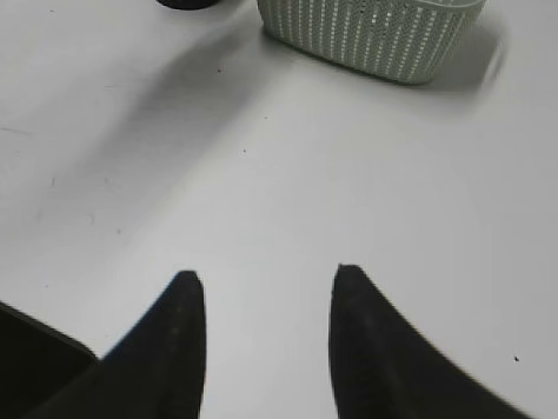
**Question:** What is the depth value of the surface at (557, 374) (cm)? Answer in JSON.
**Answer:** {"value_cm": 35.2}

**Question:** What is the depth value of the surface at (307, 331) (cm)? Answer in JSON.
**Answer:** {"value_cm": 36.2}

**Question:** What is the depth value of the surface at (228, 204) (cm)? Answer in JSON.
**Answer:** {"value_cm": 42.0}

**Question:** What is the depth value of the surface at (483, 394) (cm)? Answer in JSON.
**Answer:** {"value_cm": 7.7}

